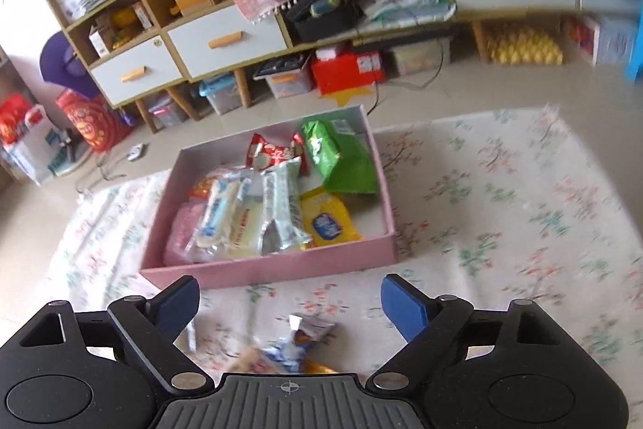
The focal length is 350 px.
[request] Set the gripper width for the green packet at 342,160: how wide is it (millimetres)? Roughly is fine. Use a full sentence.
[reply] In reality, the green packet at 342,160 is 54 mm wide.
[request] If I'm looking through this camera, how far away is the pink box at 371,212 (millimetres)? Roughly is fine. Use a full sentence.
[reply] The picture puts the pink box at 371,212 at a depth of 345 mm.
